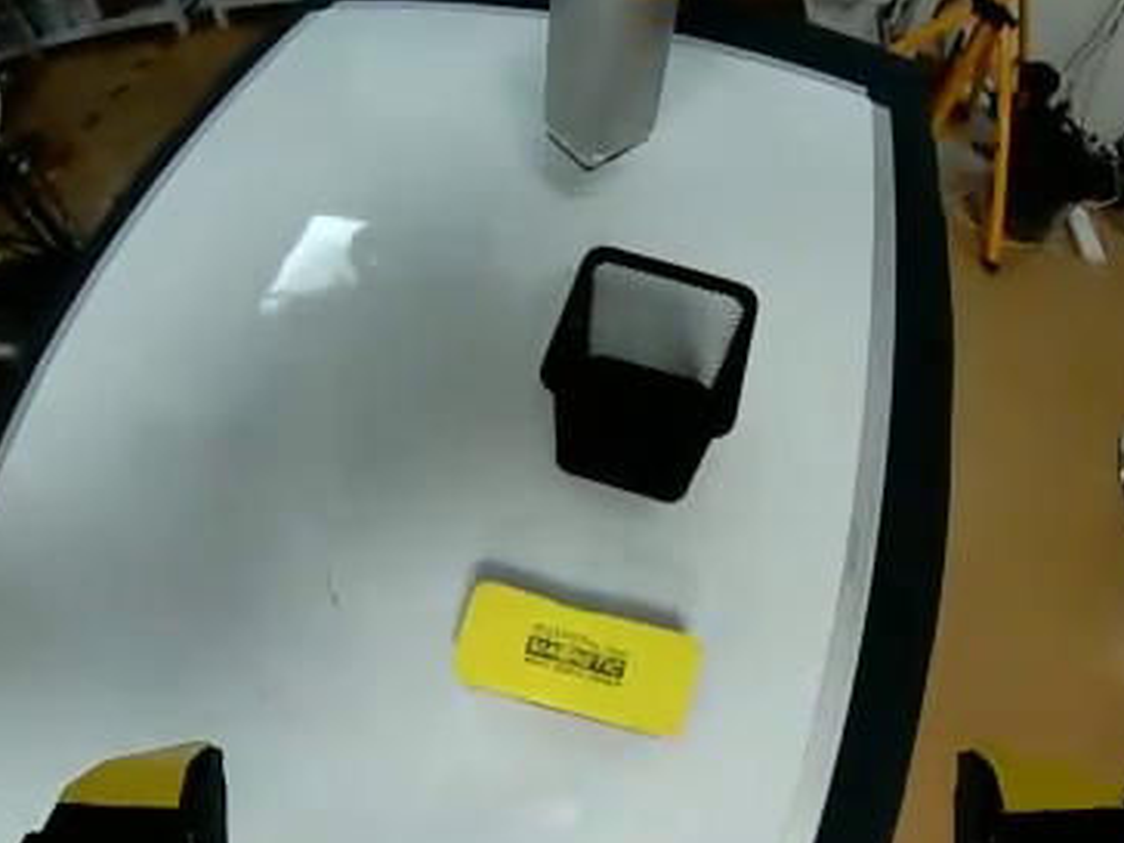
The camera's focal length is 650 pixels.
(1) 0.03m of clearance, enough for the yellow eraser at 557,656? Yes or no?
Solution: no
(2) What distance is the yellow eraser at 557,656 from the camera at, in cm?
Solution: 28.7cm
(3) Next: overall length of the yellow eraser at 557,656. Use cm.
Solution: 10.9cm
